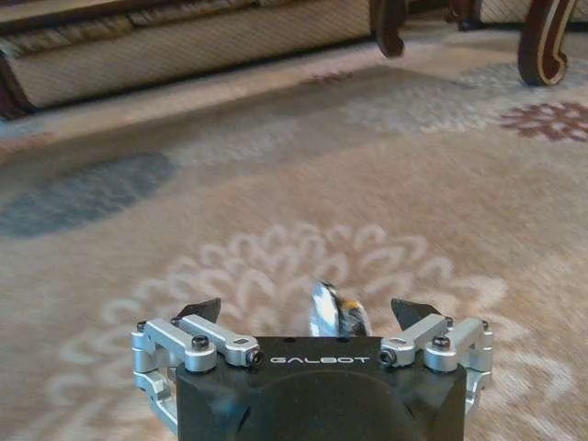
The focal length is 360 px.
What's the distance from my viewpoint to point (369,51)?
Approximately 159.7 centimeters.
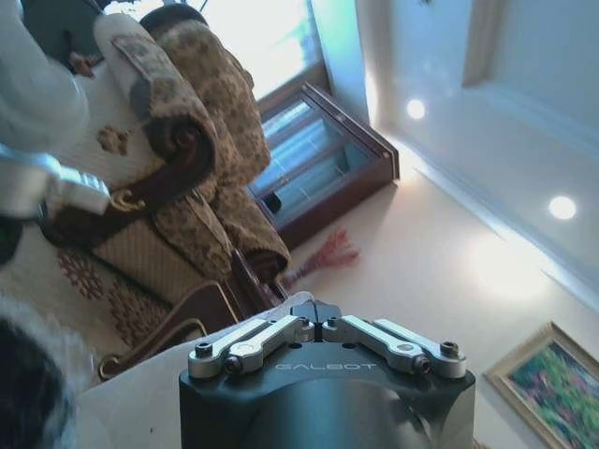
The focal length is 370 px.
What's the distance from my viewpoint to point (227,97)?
Approximately 187.0 centimeters.
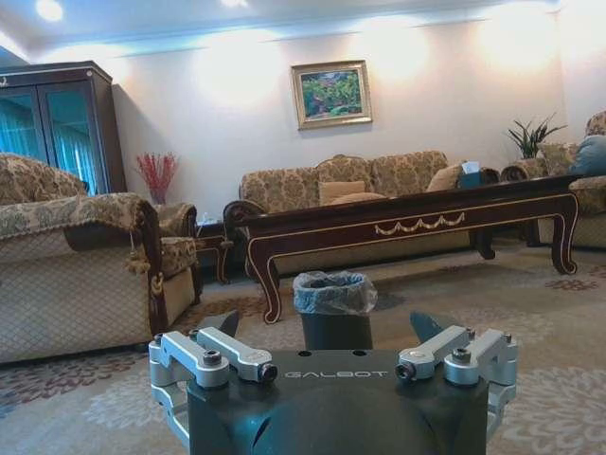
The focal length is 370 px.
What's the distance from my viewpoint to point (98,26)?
Approximately 352.8 centimeters.
